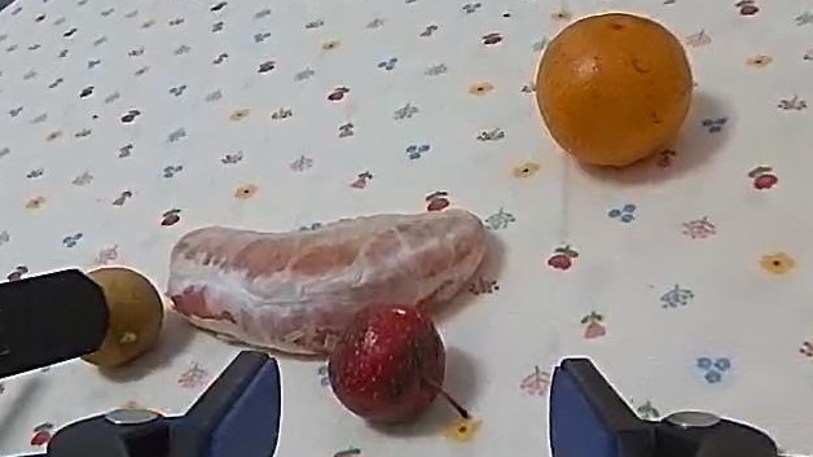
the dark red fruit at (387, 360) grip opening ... 2.5 cm
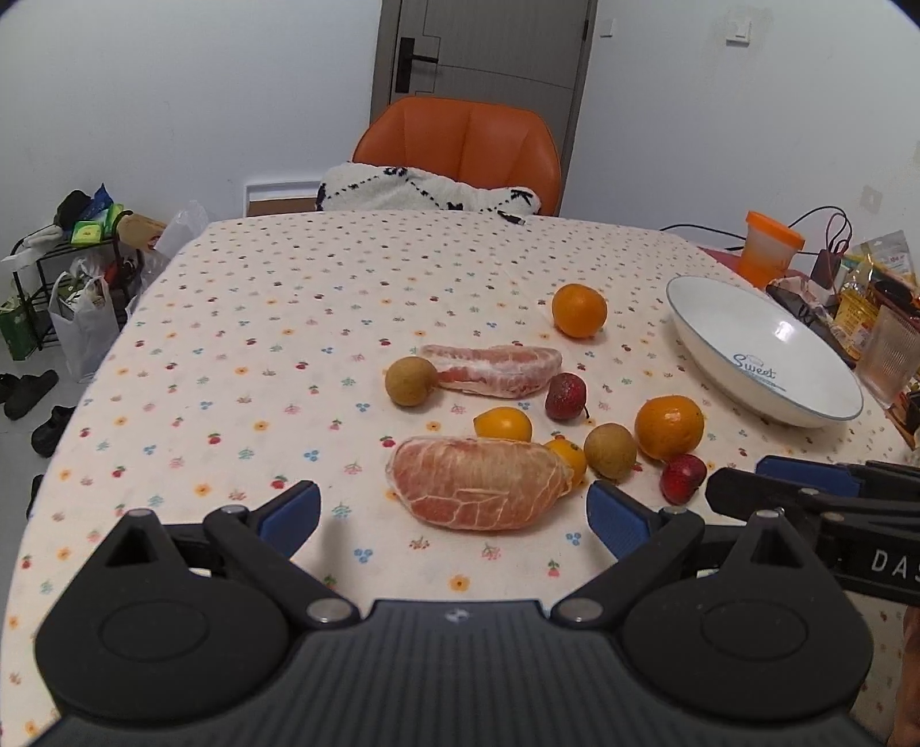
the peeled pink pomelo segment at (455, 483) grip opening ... 3.7 cm
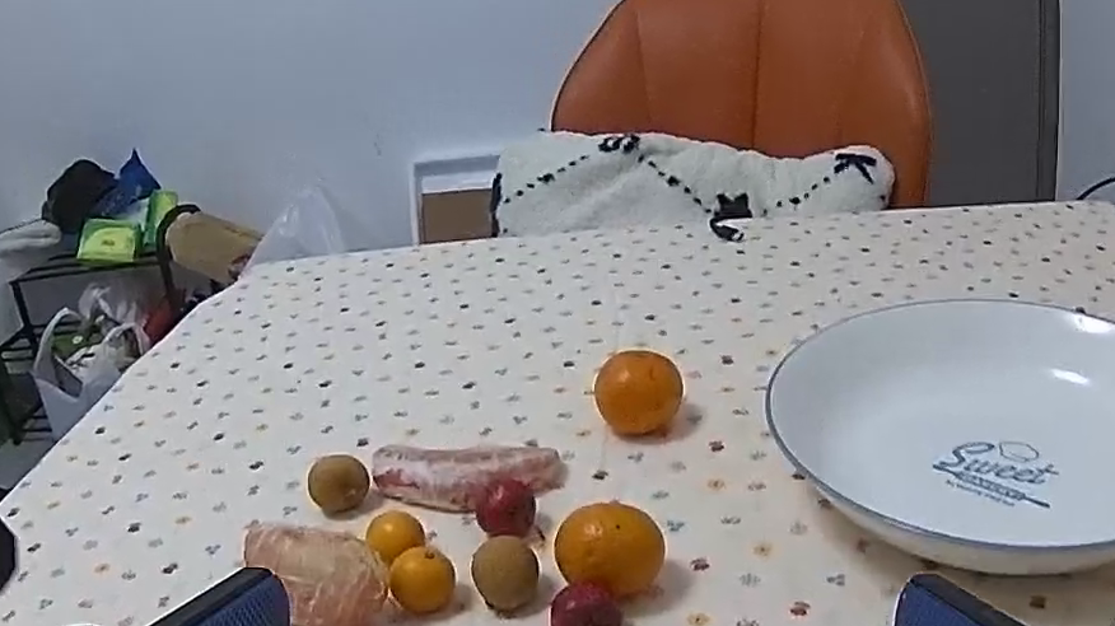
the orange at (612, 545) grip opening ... 4.0 cm
